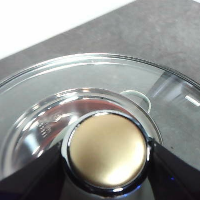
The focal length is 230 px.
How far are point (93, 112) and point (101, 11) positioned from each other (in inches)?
33.31

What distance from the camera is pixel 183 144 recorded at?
0.49 meters

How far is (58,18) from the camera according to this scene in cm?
77.7

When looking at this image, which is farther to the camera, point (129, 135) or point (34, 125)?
point (34, 125)

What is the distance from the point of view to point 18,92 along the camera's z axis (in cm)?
19.0

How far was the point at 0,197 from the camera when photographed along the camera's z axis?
0.211 feet

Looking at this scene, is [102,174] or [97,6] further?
[97,6]

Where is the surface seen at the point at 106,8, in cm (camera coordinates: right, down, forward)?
(2.6, -36.0, 89.4)

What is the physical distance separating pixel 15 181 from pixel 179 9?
0.96 m

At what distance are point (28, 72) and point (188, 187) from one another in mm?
158

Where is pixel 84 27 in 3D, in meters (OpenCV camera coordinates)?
(-0.056, -0.263, 0.830)

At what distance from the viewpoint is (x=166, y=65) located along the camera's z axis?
2.213ft

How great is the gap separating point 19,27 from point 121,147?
2.277 ft

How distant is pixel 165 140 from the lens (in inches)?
19.66

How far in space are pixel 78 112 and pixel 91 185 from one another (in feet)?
0.31

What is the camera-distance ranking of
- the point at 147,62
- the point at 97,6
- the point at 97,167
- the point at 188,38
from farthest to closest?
1. the point at 97,6
2. the point at 188,38
3. the point at 147,62
4. the point at 97,167

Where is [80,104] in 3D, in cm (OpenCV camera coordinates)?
(-1.6, 0.4, 18.8)

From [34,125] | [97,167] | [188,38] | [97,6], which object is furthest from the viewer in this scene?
[97,6]

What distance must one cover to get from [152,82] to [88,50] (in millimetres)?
562

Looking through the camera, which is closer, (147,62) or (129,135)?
(129,135)

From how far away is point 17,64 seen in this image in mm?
701

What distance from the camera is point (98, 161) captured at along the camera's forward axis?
0.10m

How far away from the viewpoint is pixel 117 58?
0.20 meters
